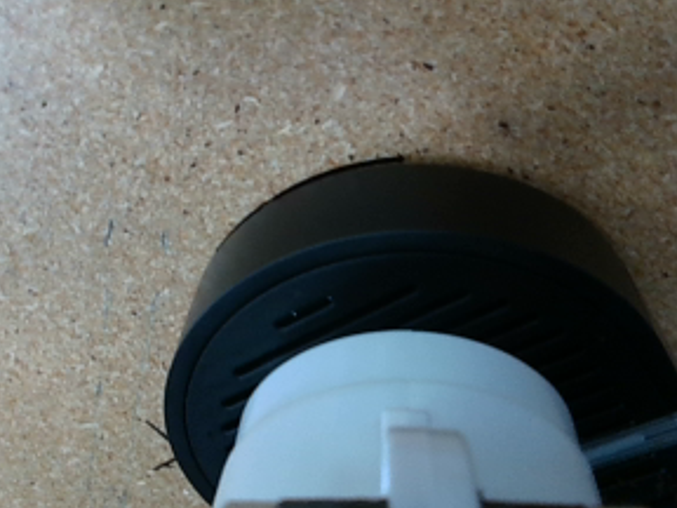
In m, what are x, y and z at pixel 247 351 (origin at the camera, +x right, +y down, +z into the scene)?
(-0.020, 0.021, 0.158)

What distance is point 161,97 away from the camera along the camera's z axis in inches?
6.18

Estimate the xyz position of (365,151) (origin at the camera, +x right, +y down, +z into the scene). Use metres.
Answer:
(0.006, -0.023, 0.162)

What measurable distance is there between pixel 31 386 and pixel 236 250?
0.302ft

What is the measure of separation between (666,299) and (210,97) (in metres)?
0.122

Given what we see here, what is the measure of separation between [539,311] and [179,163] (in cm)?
8.6

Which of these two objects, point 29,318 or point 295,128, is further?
point 29,318

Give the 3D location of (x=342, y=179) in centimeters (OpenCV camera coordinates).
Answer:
(0.1, -1.6, 15.9)

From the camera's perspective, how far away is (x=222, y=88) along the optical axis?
0.155m

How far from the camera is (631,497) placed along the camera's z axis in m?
0.178

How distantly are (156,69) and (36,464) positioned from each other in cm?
14.5

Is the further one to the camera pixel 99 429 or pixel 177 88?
pixel 99 429

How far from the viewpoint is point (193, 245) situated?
0.179m

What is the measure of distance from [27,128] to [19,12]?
26 millimetres

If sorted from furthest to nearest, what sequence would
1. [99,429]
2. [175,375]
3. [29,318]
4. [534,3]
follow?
[99,429], [29,318], [175,375], [534,3]

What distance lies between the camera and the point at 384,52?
148mm

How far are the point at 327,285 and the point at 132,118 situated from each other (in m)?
0.058

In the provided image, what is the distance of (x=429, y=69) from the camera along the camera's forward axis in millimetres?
150

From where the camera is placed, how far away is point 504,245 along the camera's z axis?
13.9 centimetres

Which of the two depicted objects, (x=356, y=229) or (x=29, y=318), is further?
(x=29, y=318)

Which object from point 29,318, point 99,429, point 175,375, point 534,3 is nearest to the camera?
point 534,3

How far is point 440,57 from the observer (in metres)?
0.148

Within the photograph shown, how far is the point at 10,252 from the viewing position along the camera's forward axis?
18.4 centimetres
